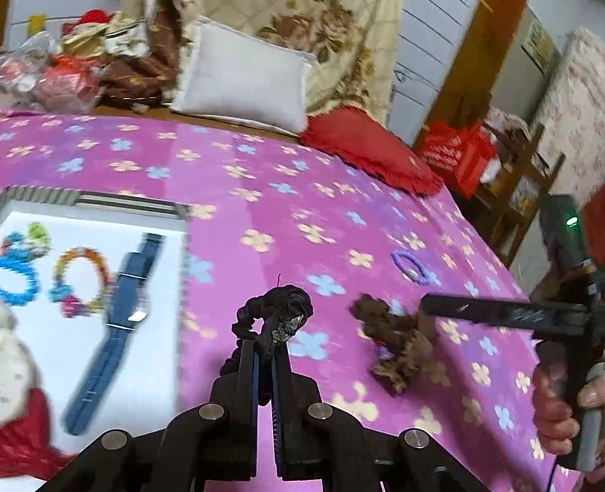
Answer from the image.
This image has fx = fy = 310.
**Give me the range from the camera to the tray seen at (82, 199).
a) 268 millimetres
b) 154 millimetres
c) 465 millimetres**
a

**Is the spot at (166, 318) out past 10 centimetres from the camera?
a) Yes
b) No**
a

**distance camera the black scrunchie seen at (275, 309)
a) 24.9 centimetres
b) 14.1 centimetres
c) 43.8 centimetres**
b

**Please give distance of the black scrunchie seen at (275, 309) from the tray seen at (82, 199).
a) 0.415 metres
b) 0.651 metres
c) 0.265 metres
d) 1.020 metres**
c

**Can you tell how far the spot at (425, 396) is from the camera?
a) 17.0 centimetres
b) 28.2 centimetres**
b

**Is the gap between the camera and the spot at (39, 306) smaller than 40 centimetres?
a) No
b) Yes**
b

